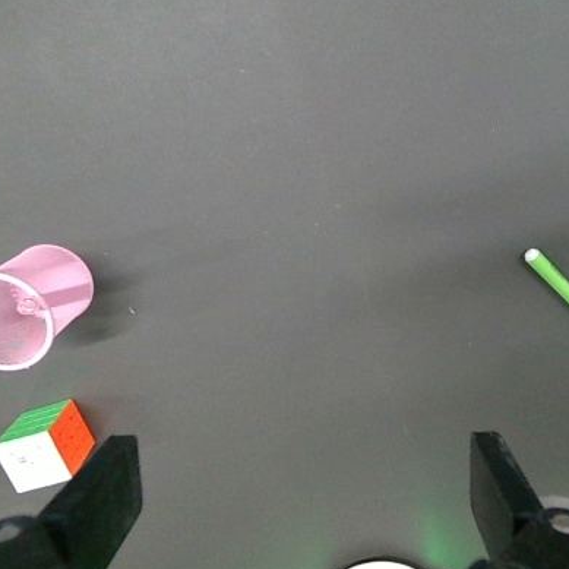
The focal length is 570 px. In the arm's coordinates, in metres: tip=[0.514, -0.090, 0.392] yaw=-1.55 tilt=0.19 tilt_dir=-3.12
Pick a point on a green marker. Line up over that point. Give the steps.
Green marker: pixel (534, 256)
Going straight down, the gripper lands at: (330, 208)
Error right in the image ≈ 0.196 m
Error up in the image ≈ -0.051 m
Image right, in the arm's axes = (cos(yaw), sin(yaw)) = (cos(-1.55), sin(-1.55)) = (0.021, -1.000)
Image up, in the arm's axes = (-sin(yaw), cos(yaw)) = (1.000, 0.021)
Move = error right × image right + error up × image up = 0.196 × (0.021, -1.000) + (-0.051) × (1.000, 0.021) = (-0.047, -0.197) m
New position = tip + move = (0.514, -0.090) + (-0.047, -0.197) = (0.467, -0.287) m
Length of the move = √((-0.047)² + (-0.197)²) = 0.203 m
Lined up before the move (within 0.02 m)? 0.203 ≥ 0.02, so no
